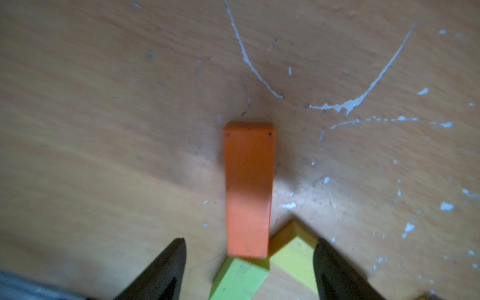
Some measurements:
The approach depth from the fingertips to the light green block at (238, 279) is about 0.012 m.
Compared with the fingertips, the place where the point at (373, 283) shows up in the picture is lower.
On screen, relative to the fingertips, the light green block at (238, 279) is lower.
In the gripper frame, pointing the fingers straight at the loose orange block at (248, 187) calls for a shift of 0.001 m right and 0.025 m up.
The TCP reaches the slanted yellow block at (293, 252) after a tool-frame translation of 0.034 m right, 0.026 m down and 0.015 m forward.
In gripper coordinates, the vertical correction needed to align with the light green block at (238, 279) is 0.053 m down.
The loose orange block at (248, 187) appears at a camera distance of 0.100 m.
